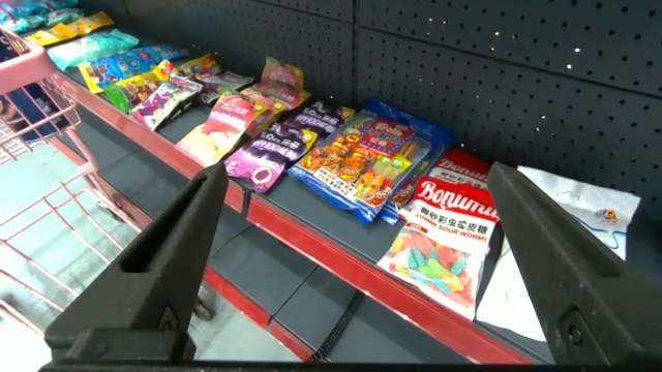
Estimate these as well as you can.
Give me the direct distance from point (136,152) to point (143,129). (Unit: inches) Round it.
Straight line: 25 inches.
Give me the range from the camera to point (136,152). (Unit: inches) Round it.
The camera is 48 inches from point (136,152).
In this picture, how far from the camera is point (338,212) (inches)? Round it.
I'd say 20 inches.
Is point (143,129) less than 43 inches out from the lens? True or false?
true
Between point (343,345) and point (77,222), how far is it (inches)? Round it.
Straight line: 40 inches.
